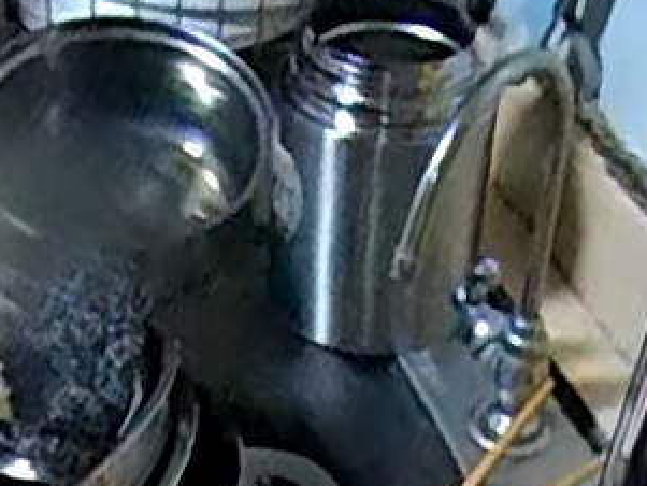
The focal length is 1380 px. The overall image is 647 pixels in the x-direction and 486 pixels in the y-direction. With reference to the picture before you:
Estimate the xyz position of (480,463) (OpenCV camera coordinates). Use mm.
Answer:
(76, 107, 671)

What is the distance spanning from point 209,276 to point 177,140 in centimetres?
8.4

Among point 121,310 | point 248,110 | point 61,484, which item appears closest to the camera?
point 61,484

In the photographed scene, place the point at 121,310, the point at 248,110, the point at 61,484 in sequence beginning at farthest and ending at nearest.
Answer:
the point at 248,110 → the point at 121,310 → the point at 61,484

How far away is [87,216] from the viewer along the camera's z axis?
0.806 m

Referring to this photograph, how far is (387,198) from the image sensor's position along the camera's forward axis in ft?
2.275

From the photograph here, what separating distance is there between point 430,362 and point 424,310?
1.06 inches

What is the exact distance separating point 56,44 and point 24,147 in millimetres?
61

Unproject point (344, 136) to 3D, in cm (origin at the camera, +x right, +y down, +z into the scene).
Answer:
(1.0, -5.2, 67.2)

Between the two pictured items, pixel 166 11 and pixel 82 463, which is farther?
pixel 166 11

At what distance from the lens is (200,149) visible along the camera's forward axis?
0.812m

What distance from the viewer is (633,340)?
27.80 inches

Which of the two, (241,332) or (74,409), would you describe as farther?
(241,332)

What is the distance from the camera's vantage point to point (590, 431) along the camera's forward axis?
689 millimetres

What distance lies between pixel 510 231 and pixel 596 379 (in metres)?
0.142

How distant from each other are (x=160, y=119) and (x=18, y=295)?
19.4cm

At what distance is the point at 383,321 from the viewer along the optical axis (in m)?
0.725

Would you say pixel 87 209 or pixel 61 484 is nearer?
pixel 61 484

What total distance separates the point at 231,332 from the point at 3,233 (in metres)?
0.161

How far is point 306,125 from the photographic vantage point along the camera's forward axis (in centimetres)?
68.0

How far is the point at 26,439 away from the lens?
0.571 m

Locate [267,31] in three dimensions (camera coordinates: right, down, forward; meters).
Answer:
(-0.034, -0.129, 0.842)

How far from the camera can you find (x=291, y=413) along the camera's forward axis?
79.4 cm
